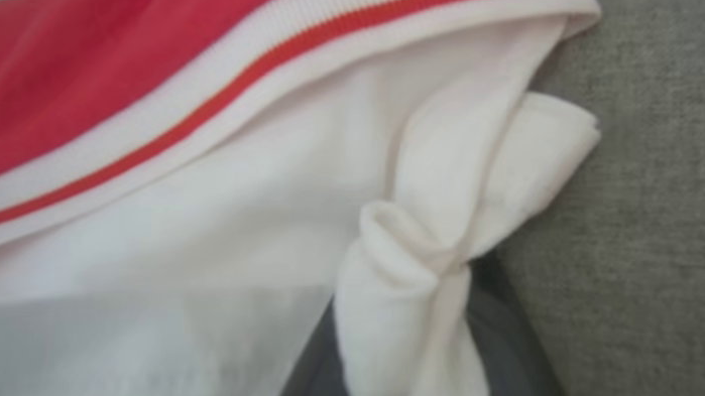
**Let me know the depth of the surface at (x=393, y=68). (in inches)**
In this image, the depth of the surface at (x=393, y=68) is roughly 3.1 in.

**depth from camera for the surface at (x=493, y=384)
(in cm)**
In this image, the depth of the surface at (x=493, y=384) is roughly 6.4 cm.

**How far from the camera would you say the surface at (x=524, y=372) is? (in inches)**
Measured from the camera, the surface at (x=524, y=372) is 2.5 in away.

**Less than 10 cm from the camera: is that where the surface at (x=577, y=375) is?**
yes

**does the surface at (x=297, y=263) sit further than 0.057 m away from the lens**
yes

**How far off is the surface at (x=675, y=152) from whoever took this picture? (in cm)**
The range from the camera to the surface at (x=675, y=152) is 6.7 cm.

